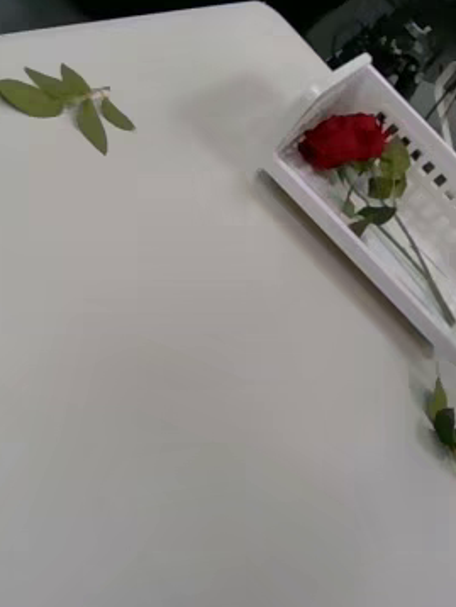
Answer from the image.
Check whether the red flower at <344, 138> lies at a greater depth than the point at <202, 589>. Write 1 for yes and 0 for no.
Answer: 1
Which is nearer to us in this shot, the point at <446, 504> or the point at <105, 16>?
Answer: The point at <446, 504> is nearer.
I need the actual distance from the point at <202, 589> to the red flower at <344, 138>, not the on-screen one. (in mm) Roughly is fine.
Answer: That's roughly 575 millimeters.
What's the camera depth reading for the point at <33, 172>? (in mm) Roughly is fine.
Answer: Close to 568 millimeters.
